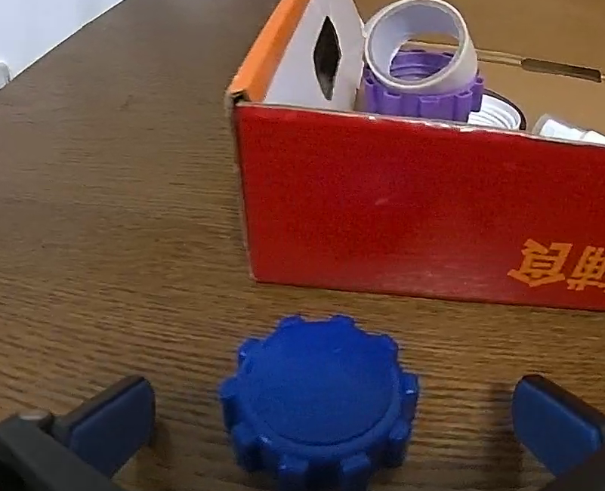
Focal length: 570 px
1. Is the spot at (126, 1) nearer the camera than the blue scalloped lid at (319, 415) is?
no
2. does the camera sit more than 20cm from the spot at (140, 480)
no
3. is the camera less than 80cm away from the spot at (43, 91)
yes
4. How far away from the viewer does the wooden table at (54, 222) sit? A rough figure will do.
approx. 9in
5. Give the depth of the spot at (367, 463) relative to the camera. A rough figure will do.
approx. 5in
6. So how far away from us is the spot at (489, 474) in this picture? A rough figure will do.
approx. 6in
